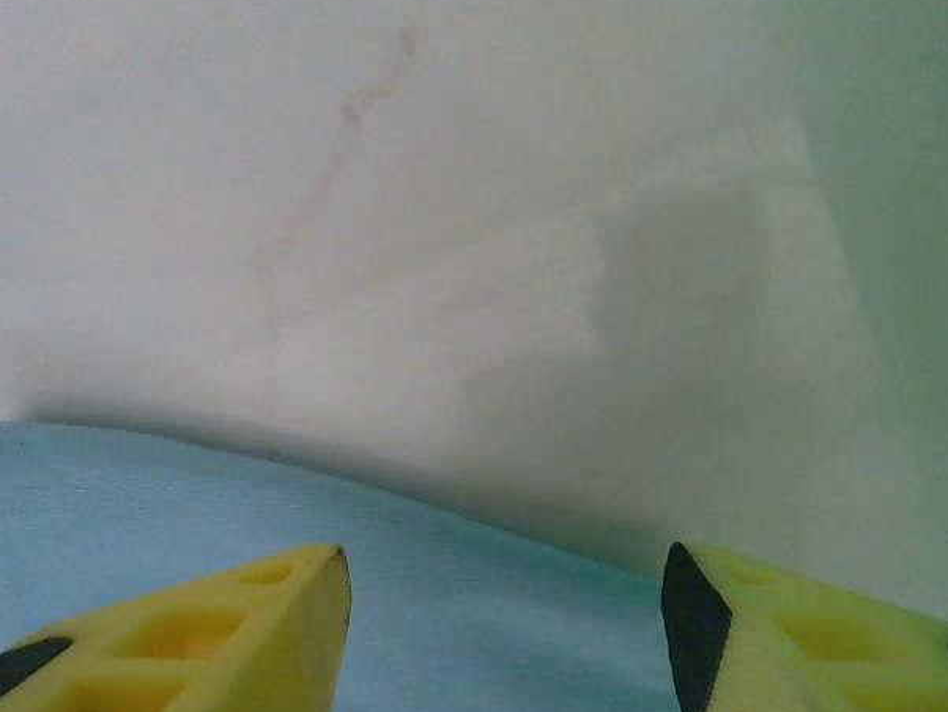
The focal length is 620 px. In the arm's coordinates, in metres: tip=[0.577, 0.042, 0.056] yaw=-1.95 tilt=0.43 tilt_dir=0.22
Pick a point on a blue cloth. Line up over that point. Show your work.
Blue cloth: at (484, 629)
Where the gripper would land: (547, 507)
Offset right in the picture ≈ -0.013 m
Offset up in the picture ≈ -0.027 m
Picture right, in the arm's axes = (cos(yaw), sin(yaw)) = (cos(-1.95), sin(-1.95)) = (-0.370, -0.929)
Picture up, in the arm's axes = (-sin(yaw), cos(yaw)) = (0.929, -0.370)
Move = offset right * picture right + offset up * picture up = -0.013 * (-0.370, -0.929) + (-0.027) * (0.929, -0.370) = (-0.020, 0.022) m
Goal = tip + move = (0.577, 0.042) + (-0.020, 0.022) = (0.557, 0.064) m
Distance to move = sqrt((-0.020)^2 + 0.022^2) = 0.030 m
Lined up to begin with (within 0.02 m)? 0.030 >= 0.02, so no
